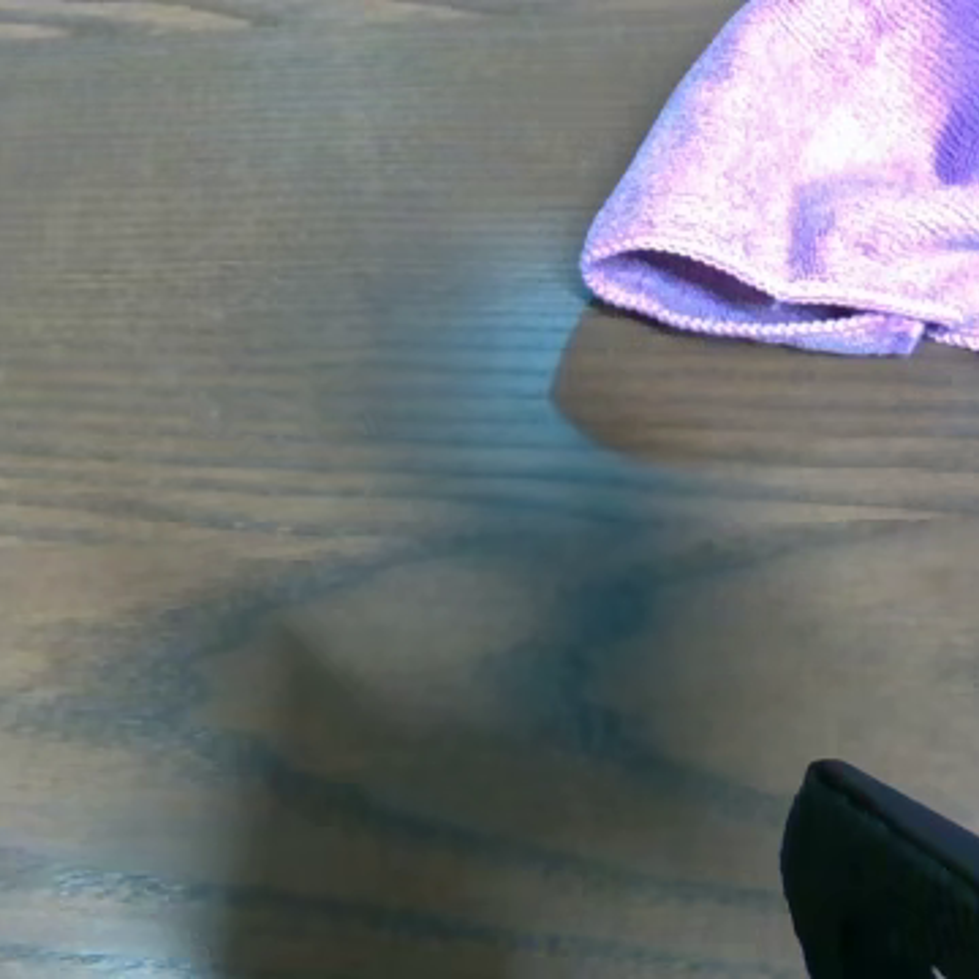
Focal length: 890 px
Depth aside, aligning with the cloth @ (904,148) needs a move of 140 millimeters to the right and 52 millimeters up.
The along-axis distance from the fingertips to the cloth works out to 176 millimeters.
